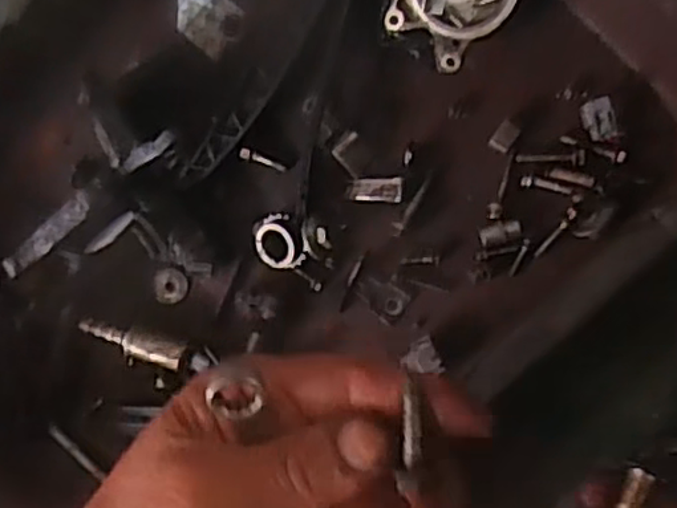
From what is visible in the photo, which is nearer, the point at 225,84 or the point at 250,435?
the point at 250,435

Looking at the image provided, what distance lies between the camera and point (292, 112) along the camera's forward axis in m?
0.614

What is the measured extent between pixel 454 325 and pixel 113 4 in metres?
0.352

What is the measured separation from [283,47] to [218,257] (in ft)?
0.554

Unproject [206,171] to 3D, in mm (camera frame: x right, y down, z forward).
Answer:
(-103, -64, 624)

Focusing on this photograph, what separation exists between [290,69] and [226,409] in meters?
0.421

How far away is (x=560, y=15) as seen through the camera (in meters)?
0.605

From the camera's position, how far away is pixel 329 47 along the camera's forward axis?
1.952 ft

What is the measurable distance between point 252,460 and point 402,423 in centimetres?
4.3

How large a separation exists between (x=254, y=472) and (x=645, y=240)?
374mm

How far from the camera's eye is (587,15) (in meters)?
0.595

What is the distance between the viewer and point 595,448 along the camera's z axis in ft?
1.956

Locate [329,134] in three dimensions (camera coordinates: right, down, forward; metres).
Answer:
(-0.007, -0.093, 0.624)

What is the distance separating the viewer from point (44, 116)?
640mm

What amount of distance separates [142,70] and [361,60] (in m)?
0.167

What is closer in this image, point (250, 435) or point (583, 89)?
point (250, 435)

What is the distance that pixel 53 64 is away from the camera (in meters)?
0.615

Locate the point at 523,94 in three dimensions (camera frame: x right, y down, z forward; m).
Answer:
(0.140, -0.120, 0.606)

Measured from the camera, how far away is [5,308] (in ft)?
2.071

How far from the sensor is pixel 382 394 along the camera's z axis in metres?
0.224

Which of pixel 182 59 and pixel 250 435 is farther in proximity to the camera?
pixel 182 59
